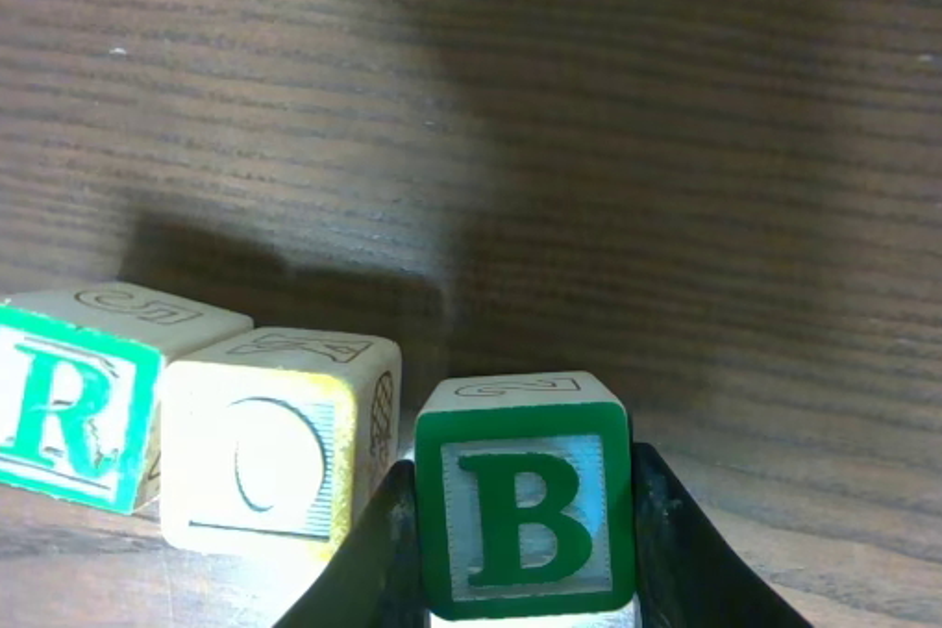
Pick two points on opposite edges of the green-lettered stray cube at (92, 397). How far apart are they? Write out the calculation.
Real size ≈ 3.9 cm
Opposite edges: (66, 500), (122, 285)
Size in the image = sqrt((122 - 66)^2 + (500 - 285)^2) = 222 px
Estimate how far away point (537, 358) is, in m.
0.12
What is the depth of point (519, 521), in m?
0.08
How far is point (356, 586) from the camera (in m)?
0.06
